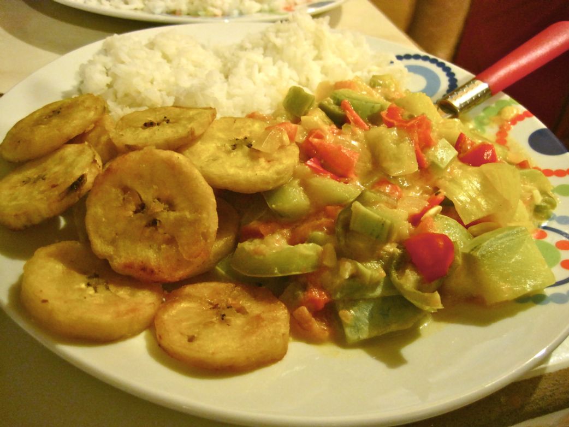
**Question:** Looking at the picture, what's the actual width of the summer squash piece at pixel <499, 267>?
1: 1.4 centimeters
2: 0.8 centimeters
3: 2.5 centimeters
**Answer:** 3

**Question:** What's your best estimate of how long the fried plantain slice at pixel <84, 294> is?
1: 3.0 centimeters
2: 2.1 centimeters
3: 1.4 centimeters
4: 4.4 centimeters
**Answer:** 4

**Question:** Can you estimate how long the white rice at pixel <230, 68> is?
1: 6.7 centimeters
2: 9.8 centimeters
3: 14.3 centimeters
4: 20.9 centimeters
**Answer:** 3

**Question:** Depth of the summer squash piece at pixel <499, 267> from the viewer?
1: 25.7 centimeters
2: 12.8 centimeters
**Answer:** 1

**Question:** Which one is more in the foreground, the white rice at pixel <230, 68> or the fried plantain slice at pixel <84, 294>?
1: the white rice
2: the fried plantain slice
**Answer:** 2

